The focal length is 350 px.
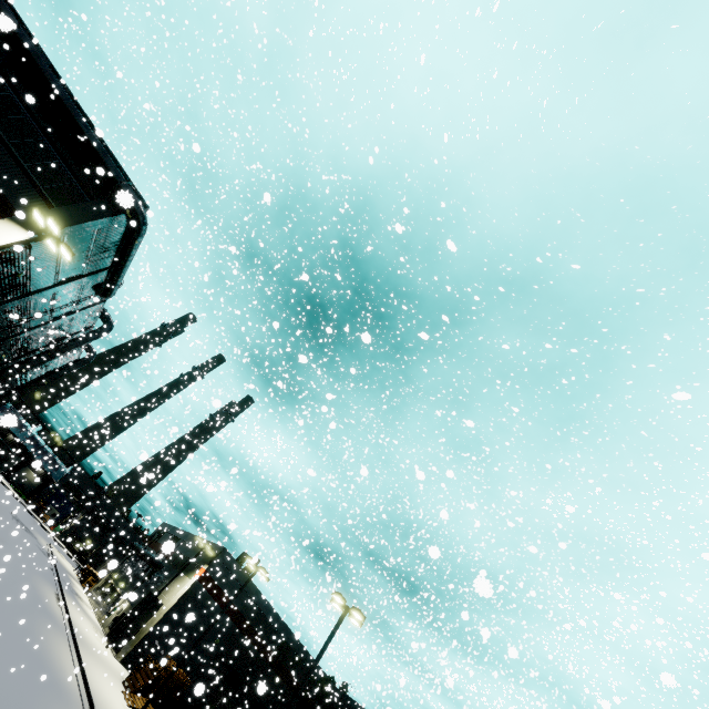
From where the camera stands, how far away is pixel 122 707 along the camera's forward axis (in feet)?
66.6

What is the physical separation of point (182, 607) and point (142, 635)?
3329mm

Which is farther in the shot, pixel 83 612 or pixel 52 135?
pixel 83 612

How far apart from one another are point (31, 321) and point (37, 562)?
24264mm

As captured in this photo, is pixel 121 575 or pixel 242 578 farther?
pixel 121 575

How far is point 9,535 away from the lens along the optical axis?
32.3 meters

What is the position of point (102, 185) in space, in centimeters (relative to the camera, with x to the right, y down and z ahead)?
(-1344, -901, 1891)

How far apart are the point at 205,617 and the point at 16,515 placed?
3229 centimetres

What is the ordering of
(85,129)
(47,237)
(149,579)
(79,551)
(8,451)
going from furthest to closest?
(79,551) → (149,579) → (8,451) → (85,129) → (47,237)

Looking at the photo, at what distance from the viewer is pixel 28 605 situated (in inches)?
832

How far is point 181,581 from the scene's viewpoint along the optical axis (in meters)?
35.6

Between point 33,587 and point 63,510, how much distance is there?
64435 mm

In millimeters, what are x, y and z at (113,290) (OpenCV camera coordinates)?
(-17598, -4652, 25891)

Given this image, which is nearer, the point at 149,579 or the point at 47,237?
the point at 47,237

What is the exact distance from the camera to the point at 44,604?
80.6 ft

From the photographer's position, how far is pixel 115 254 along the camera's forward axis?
21828 mm

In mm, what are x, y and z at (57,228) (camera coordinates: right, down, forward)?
(-12960, -5478, 15445)

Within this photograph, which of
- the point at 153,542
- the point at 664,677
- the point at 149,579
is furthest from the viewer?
the point at 153,542

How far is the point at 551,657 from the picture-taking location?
14.1m

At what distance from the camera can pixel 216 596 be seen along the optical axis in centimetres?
3497

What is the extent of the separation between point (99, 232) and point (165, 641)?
1360 inches

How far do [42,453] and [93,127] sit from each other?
87.2 meters

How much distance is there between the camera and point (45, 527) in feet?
211
